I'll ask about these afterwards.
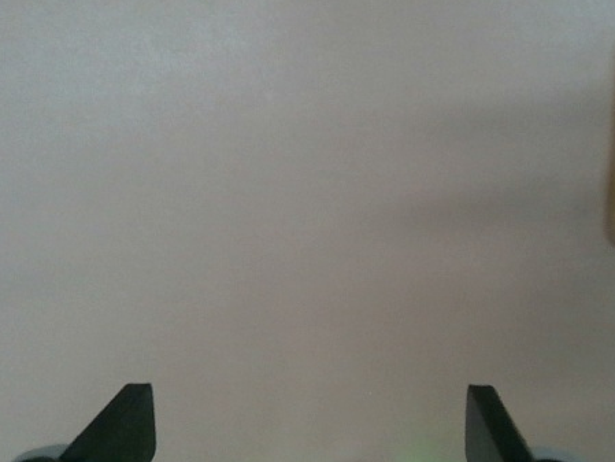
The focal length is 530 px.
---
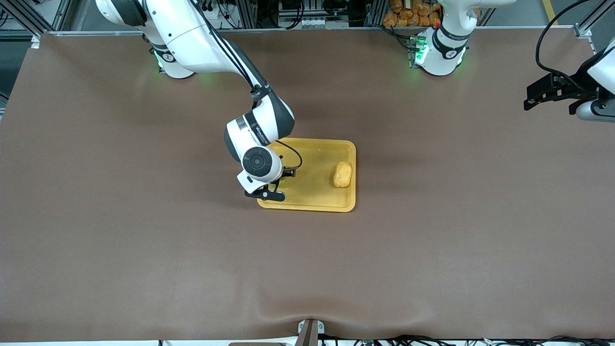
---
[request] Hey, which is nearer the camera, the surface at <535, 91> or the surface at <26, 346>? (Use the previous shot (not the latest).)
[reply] the surface at <535, 91>
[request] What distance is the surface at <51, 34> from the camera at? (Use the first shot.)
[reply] roughly 59.4 centimetres
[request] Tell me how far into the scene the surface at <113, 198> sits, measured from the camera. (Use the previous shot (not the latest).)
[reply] roughly 64.3 centimetres
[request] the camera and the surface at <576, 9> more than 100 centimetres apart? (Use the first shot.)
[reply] no
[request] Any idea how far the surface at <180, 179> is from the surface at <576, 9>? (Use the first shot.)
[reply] roughly 48.0 centimetres
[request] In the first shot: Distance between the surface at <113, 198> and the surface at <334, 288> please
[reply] roughly 28.6 centimetres
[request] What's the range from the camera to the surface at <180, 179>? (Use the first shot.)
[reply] roughly 63.1 centimetres
